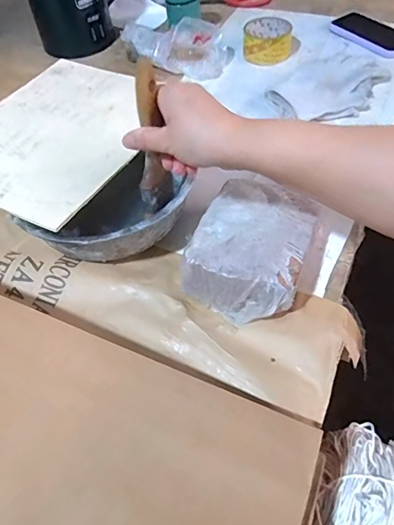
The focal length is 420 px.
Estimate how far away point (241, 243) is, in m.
0.42
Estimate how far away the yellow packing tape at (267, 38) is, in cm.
75.8
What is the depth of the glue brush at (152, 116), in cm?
40.2
